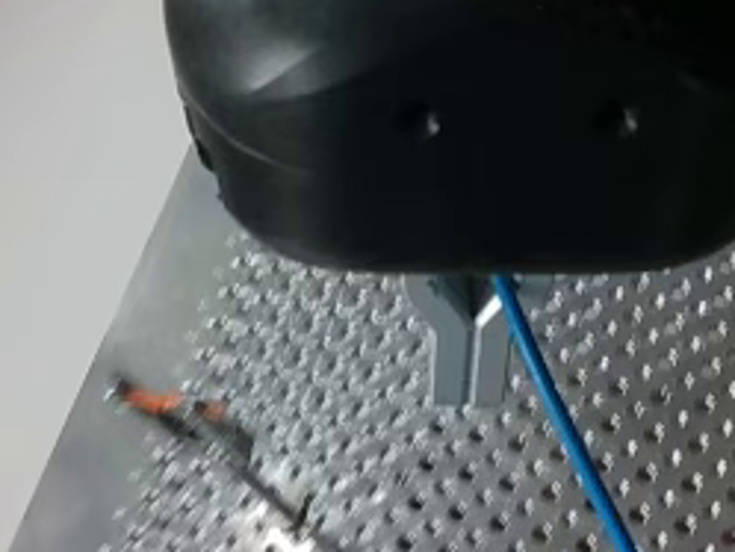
Find the depth of the surface at x=214, y=178. Measure in centimetres. Return JSON.
Answer: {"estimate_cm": 53.0}
Report the depth value at the surface at x=302, y=512. Measure in centimetres. Return JSON.
Answer: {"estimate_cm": 42.7}
What is the depth value of the surface at x=335, y=467 (centimetres)? Return JSON.
Answer: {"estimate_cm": 43.5}
